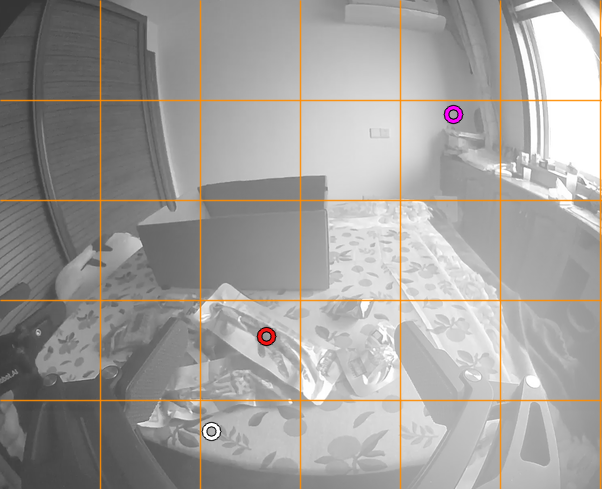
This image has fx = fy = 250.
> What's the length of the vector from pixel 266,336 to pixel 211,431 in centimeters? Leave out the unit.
11.1
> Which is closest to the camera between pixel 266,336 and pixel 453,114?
pixel 266,336
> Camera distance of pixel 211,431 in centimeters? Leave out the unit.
17.0
